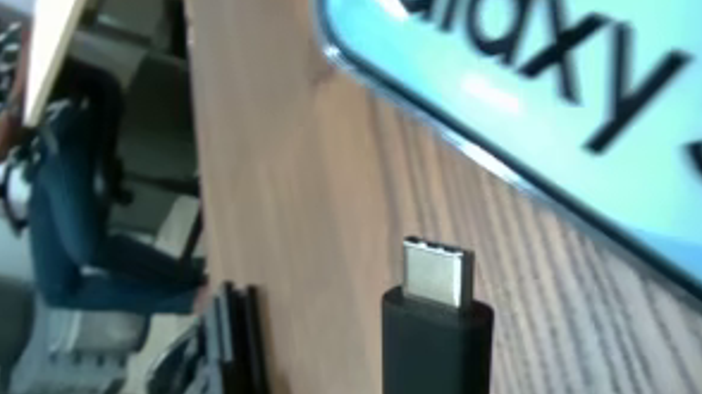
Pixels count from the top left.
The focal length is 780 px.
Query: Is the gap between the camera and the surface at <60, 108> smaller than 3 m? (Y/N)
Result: Y
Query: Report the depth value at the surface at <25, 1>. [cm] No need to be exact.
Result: 213
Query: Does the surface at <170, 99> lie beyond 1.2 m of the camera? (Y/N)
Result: Y
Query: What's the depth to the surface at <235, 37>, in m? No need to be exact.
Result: 0.54
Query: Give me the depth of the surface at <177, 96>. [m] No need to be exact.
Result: 2.19
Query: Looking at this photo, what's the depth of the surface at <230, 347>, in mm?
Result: 393
